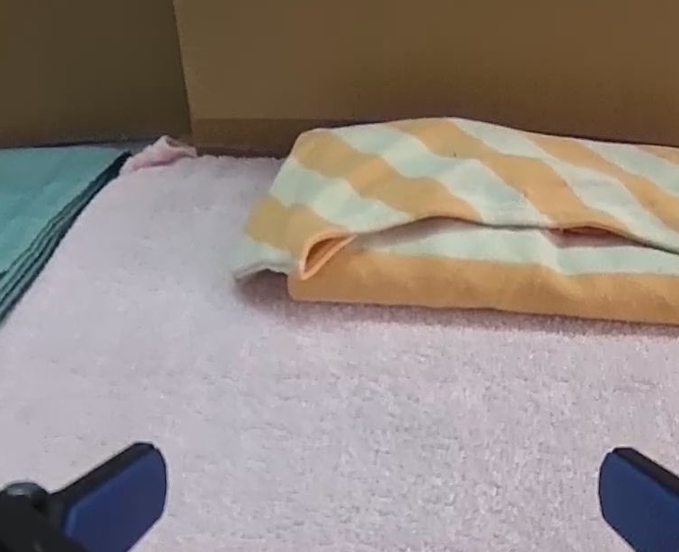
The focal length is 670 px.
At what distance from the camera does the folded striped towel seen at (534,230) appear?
Maybe 0.282m.
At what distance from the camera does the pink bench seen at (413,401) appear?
Maybe 0.248m.
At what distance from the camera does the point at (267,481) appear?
Maybe 0.221m.
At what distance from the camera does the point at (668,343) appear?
Maybe 0.262m.
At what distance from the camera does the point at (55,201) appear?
Maybe 0.398m.
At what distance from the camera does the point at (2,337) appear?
Maybe 0.294m.
